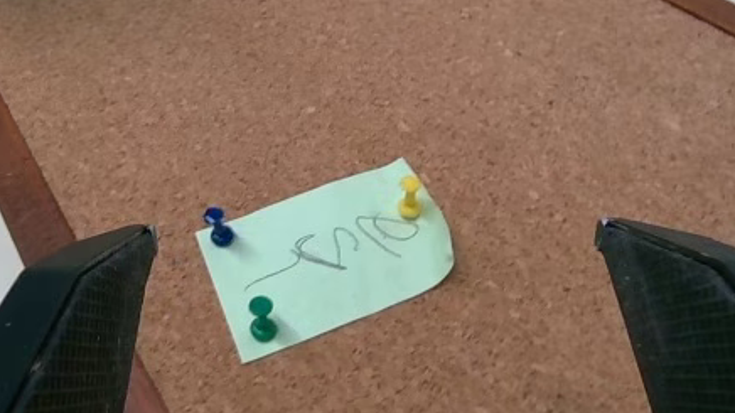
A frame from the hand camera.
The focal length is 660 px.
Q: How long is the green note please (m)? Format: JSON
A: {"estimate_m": 0.075}
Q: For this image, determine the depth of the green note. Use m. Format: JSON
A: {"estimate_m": 0.206}
